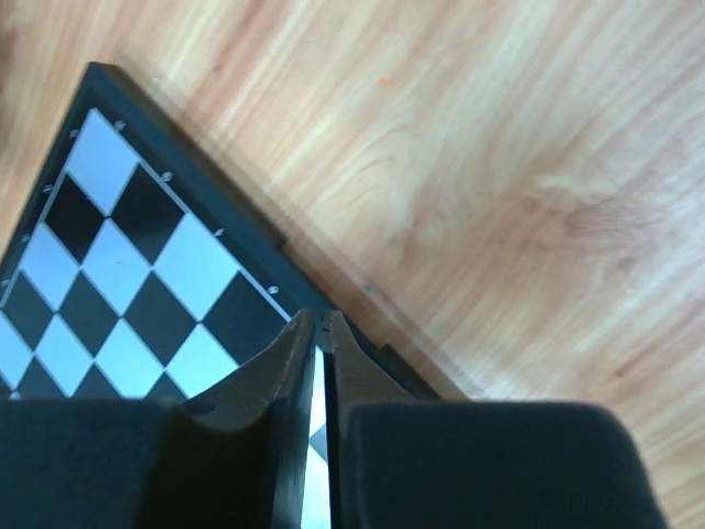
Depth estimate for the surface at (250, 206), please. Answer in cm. 19.2 centimetres
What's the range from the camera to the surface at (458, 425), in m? 0.033 metres
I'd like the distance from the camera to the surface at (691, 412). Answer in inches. 5.7 inches
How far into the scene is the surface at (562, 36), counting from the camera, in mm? 142 millimetres
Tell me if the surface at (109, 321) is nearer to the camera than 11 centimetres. Nope
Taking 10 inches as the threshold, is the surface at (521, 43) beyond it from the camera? Nope
